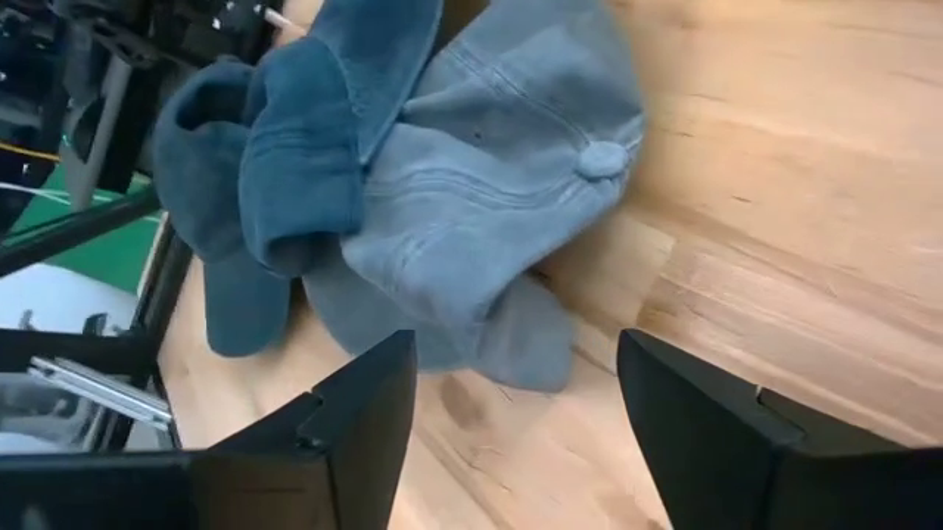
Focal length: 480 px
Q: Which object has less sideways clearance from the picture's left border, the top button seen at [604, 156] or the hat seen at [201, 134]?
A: The hat
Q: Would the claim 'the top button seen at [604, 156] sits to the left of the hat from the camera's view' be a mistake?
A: Yes
